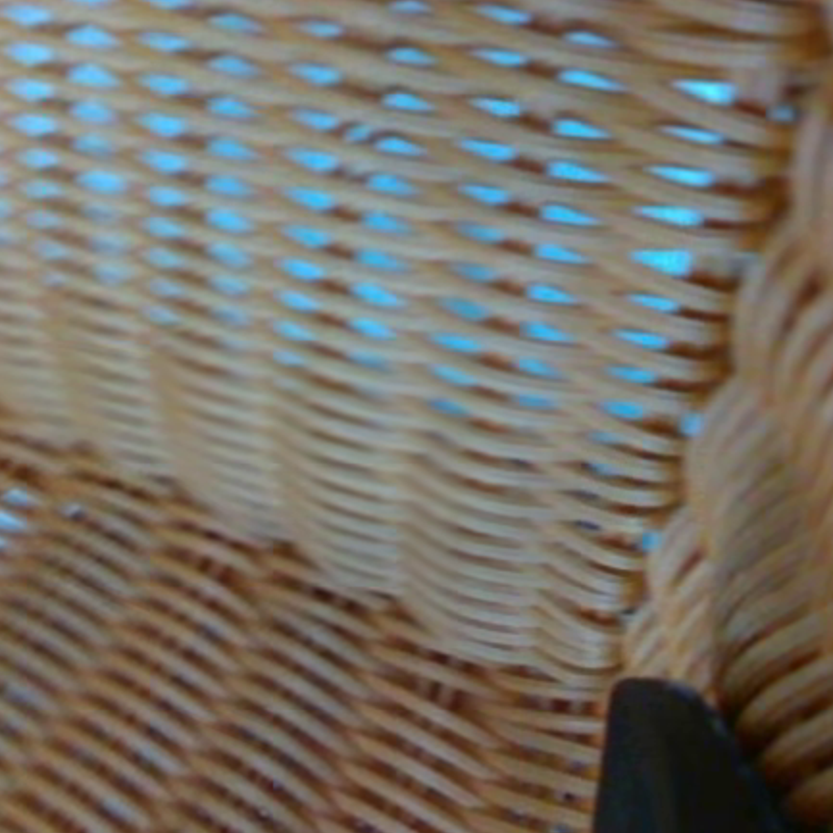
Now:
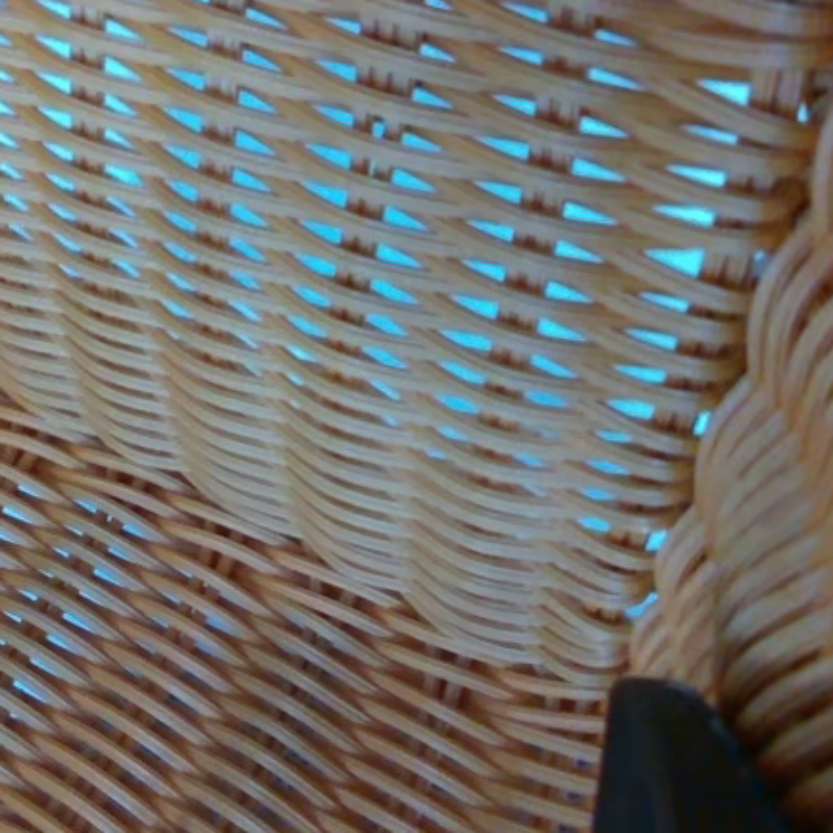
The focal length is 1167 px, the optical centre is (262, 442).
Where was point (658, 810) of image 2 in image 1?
on the gripper
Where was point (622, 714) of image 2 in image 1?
on the gripper
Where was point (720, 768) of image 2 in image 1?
on the gripper
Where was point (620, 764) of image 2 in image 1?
on the gripper
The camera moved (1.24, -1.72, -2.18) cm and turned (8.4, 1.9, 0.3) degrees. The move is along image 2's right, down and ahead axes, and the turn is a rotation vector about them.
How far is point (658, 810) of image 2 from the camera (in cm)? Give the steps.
In image 1: it moves with the camera, so can't triangulate
Depth by eye: about 9.8 cm
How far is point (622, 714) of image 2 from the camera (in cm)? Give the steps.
In image 1: it moves with the camera, so can't triangulate
Depth by eye: about 11.7 cm
